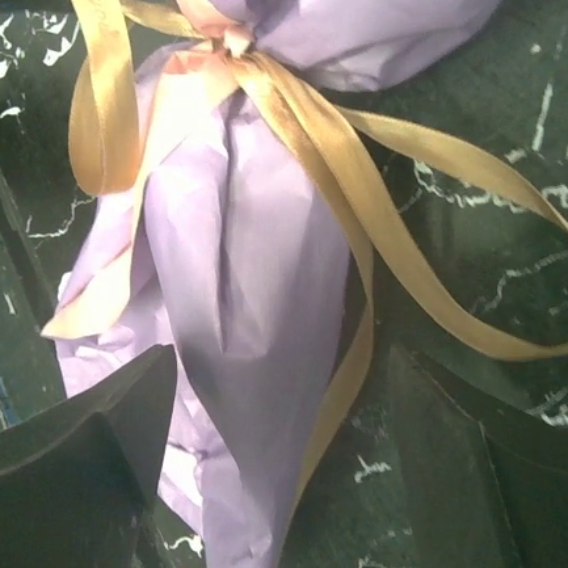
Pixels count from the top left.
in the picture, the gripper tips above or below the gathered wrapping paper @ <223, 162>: below
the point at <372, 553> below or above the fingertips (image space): below
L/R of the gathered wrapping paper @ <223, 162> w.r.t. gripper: left
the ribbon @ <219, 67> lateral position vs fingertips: left: 0.015 m
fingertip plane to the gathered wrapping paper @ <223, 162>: 0.035 m
